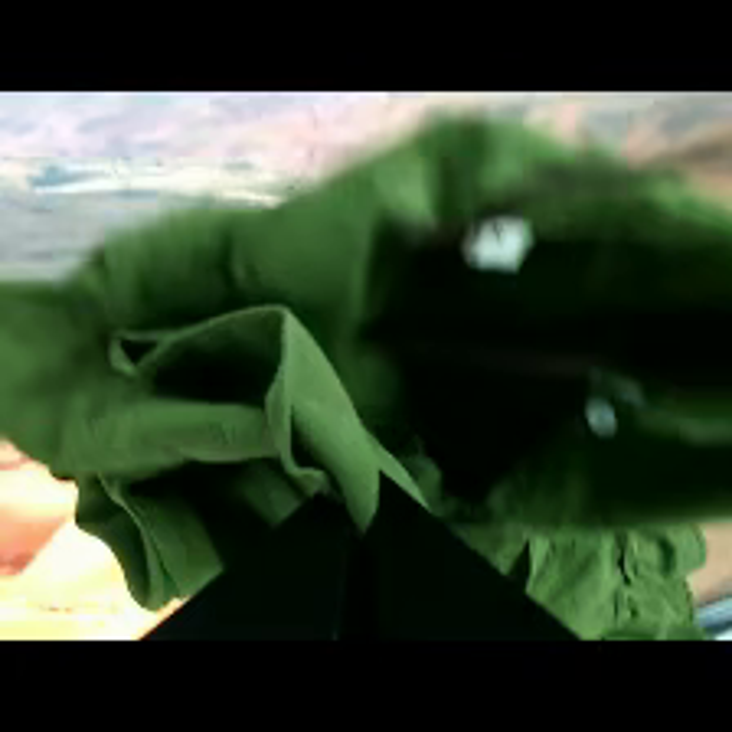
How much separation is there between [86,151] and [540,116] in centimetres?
46.0

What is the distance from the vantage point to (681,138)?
872mm

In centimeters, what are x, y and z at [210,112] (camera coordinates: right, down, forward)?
(-11.2, -22.7, 67.0)

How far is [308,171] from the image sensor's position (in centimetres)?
68.8

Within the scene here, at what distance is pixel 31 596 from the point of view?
48.7cm

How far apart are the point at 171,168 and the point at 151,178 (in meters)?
0.020

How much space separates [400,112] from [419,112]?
0.070 ft

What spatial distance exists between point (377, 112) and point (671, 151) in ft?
1.153

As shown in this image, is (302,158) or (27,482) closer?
(27,482)

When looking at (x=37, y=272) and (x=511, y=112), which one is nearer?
(x=37, y=272)

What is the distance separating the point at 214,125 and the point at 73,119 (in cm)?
11.4

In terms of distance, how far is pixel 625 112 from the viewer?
0.855 m

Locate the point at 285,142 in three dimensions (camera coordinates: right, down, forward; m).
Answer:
(-0.049, -0.208, 0.688)

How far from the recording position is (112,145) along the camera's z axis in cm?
62.8

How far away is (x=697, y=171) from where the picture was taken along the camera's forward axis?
0.864 metres

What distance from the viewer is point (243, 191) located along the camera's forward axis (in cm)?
65.8

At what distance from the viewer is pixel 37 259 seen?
1.886 ft

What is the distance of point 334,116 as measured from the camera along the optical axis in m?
0.716

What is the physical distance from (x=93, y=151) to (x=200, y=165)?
0.085m

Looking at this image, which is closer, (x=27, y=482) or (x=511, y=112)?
(x=27, y=482)

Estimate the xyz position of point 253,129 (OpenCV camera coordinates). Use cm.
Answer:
(-7.7, -21.7, 68.0)
